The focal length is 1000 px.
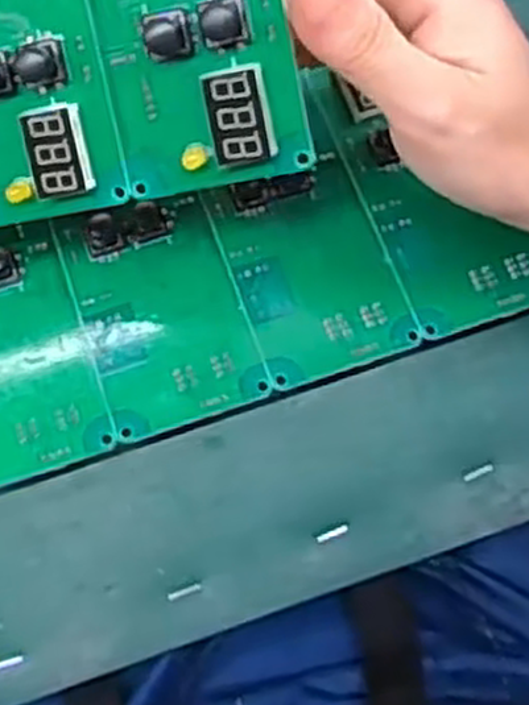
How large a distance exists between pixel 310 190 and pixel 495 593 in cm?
25.6

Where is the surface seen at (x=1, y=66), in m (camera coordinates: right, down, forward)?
(-0.068, -0.074, 0.248)

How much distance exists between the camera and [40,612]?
1.041ft

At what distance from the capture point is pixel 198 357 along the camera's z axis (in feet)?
1.026

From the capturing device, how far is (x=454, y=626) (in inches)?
19.06

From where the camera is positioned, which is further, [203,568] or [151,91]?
[203,568]

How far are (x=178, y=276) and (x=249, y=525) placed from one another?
0.082 m

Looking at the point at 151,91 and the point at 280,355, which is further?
the point at 280,355

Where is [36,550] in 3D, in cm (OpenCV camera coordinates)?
(-7.2, 6.1, 32.0)

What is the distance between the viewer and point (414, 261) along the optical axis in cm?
32.7

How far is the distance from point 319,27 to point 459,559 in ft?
1.133

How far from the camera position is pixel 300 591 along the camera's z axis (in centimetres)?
33.0

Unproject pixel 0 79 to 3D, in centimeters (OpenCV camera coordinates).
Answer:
(-6.9, -7.1, 24.9)

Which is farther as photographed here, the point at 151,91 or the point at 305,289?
the point at 305,289

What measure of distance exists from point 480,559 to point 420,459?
19.9cm

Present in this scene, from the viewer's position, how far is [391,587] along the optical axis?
1.628 ft

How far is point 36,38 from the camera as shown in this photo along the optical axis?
251 millimetres

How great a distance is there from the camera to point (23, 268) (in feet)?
1.038

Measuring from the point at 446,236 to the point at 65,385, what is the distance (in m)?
0.132

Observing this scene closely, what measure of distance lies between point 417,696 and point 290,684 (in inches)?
2.23

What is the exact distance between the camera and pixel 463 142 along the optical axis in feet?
0.805
